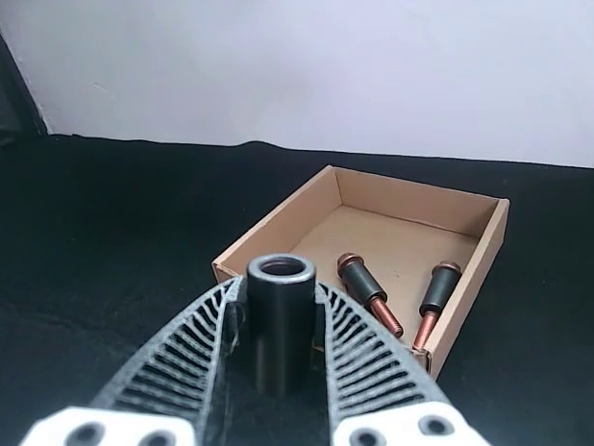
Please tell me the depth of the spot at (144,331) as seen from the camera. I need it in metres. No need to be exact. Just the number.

0.32

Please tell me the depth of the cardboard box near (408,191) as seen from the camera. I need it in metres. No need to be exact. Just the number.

0.35

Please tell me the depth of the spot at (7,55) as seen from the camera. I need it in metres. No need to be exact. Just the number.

0.62

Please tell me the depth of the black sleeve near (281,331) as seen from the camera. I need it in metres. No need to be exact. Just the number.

0.12

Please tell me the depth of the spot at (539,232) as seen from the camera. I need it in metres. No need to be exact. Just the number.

0.35

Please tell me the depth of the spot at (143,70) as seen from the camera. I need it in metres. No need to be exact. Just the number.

0.55

